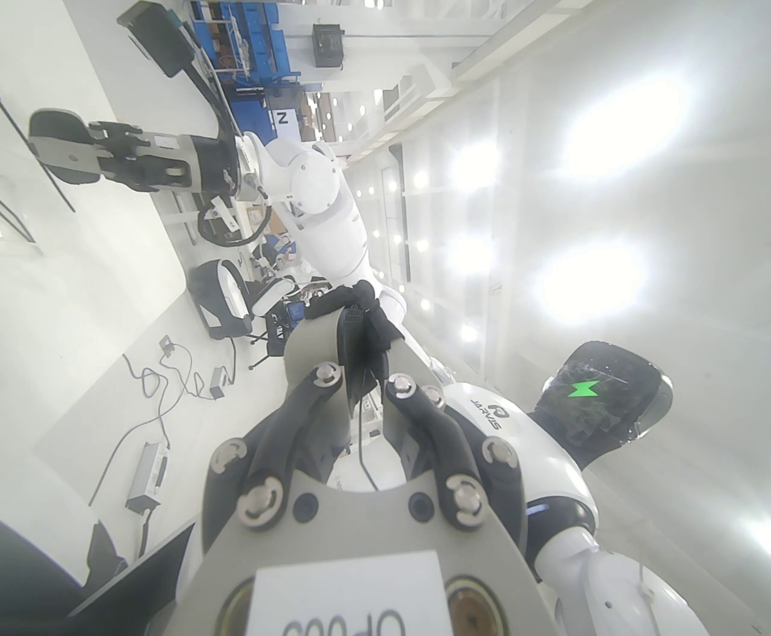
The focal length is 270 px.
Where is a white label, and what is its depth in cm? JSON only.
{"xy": [347, 594], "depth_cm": 4.7}
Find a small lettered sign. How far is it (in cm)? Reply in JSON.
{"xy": [284, 117], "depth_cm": 547.8}
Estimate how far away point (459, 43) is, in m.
4.796
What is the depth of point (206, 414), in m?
2.046
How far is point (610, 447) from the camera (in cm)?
51.1
